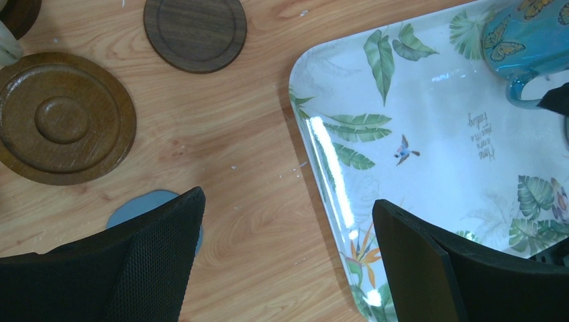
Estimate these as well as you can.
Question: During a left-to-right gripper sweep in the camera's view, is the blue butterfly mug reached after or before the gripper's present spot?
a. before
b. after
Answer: b. after

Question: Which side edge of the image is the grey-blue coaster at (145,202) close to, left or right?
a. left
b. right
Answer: a. left

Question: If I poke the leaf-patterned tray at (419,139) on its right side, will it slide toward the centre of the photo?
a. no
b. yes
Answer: b. yes

